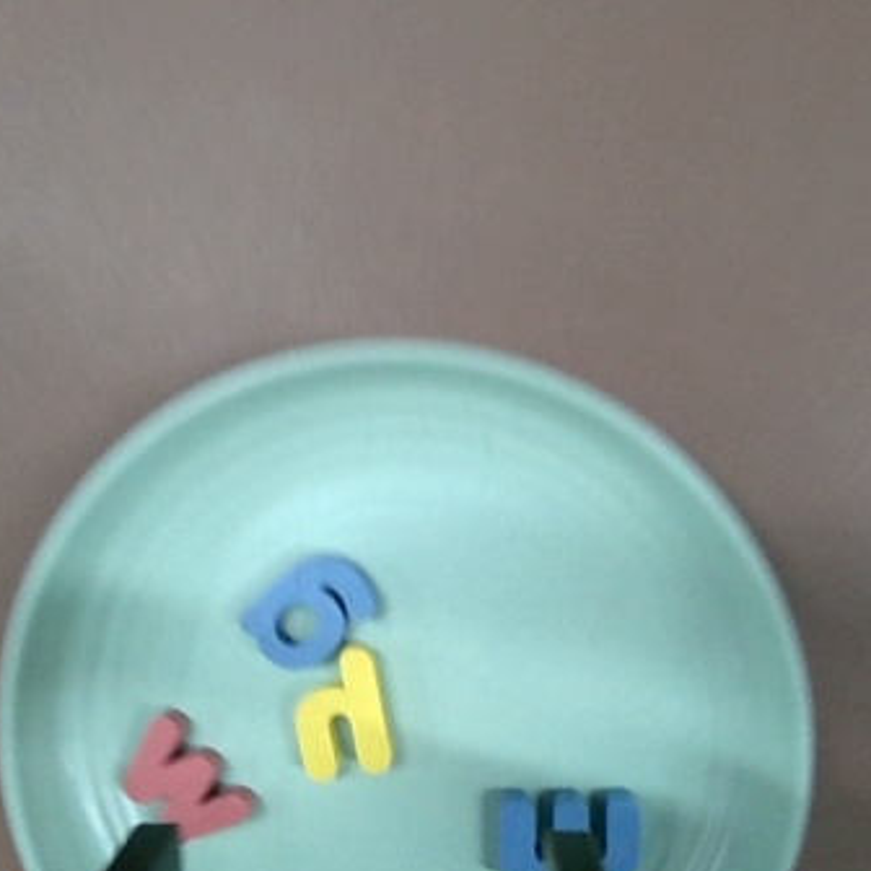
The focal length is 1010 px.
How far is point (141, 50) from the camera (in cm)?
25.7
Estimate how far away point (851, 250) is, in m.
0.251
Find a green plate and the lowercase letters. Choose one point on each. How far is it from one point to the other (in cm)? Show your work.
Green plate: pixel (675, 543), depth ≈ 25.1 cm
Lowercase letters: pixel (340, 721), depth ≈ 26.7 cm
Offset across the image ≈ 9.7 cm
Depth offset = 26.7 − 25.1 = 1.6 cm
Straight-line distance = √(offset across the image² + depth offset²) = √(9.7² + 1.6²) = 9.8 cm
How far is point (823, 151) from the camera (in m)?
0.249
